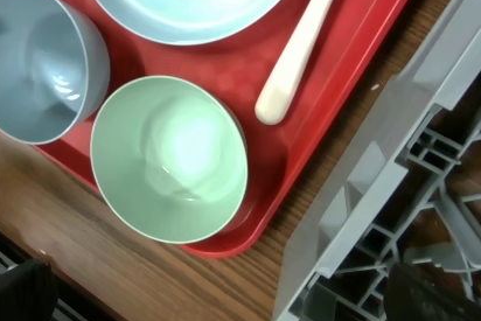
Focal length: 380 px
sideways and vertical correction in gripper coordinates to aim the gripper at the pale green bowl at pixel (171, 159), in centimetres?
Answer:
left: 3.8 and down: 7.1
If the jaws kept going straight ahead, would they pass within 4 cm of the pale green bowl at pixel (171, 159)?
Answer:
no
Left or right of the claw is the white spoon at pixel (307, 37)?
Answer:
right
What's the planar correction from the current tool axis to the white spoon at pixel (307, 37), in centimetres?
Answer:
right: 5.9 and up: 2.9
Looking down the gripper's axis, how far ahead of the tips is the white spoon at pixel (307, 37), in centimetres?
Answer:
18.1
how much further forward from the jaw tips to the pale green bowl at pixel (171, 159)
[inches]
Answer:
8.0
